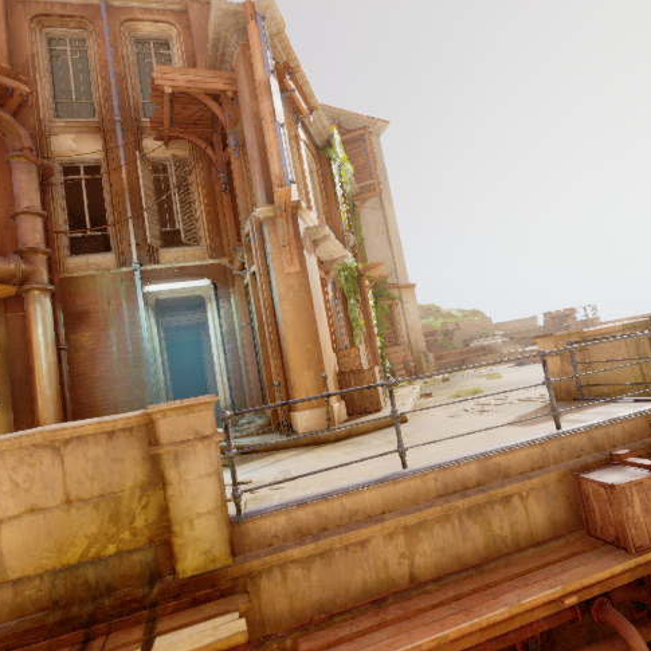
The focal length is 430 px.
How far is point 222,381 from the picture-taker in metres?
11.5

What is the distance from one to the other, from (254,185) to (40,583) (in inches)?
314

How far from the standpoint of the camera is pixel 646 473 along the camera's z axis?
4.43 metres

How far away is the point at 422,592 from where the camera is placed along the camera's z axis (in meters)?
4.12

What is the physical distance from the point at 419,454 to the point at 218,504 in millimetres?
2636

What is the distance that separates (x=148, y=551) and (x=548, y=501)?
4.12 metres

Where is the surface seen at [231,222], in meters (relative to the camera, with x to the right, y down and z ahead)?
(-2.55, -2.81, 11.60)

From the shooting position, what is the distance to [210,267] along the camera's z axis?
11547 mm

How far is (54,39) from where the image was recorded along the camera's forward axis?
469 inches

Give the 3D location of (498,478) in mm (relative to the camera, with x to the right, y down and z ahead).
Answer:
(1901, 1675, 4743)

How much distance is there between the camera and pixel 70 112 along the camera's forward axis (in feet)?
38.5

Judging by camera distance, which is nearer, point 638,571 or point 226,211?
point 638,571

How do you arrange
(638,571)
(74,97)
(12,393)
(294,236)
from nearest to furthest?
(638,571)
(294,236)
(12,393)
(74,97)

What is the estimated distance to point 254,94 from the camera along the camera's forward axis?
9195 millimetres

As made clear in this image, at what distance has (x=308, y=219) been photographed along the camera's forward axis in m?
9.42

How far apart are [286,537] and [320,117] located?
1263cm

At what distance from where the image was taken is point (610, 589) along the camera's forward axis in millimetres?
4401

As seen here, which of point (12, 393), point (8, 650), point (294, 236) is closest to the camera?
point (8, 650)

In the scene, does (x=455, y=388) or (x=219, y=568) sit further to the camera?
(x=455, y=388)

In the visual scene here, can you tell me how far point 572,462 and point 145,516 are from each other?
4564 mm

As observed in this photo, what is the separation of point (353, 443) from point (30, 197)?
9.34 metres

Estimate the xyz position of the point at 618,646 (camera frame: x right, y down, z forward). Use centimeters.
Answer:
(287, 315, 426)

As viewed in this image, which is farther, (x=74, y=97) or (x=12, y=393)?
(x=74, y=97)
